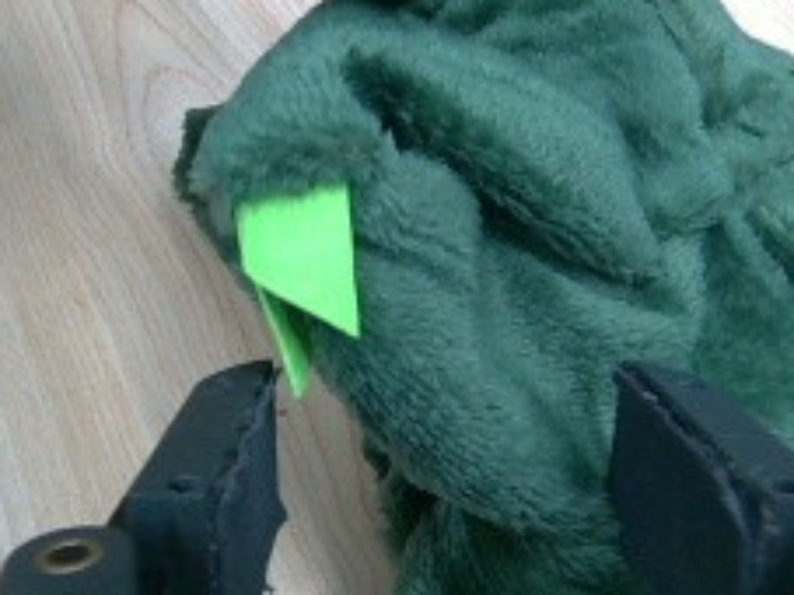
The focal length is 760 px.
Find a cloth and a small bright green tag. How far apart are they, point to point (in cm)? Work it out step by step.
Cloth: pixel (645, 197), depth ≈ 12.2 cm
Small bright green tag: pixel (295, 239), depth ≈ 9.0 cm
Gap in the image plane ≈ 5.4 cm
Depth gap = 12.2 - 9.0 = 3.2 cm
Distance = √(gap in the image plane² + depth gap²) = √(5.4² + 3.2²) = 6.3 cm
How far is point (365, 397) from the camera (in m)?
0.099
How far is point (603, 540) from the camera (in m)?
0.096
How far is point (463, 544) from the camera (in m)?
0.110
